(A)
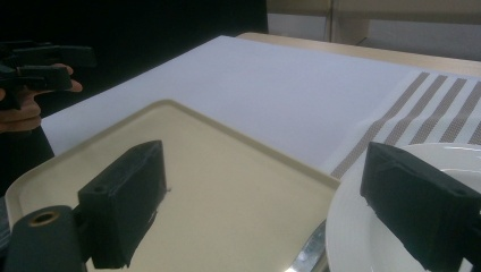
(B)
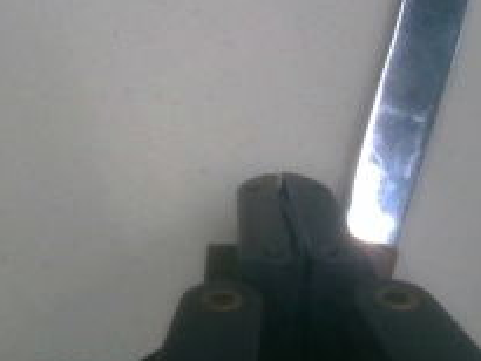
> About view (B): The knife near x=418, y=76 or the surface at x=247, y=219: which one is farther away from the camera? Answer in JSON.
{"answer": "knife near x=418, y=76"}
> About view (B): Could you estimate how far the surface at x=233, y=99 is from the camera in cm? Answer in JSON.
{"answer_cm": 12.4}
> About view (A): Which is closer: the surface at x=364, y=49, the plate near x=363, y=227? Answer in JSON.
{"answer": "plate near x=363, y=227"}
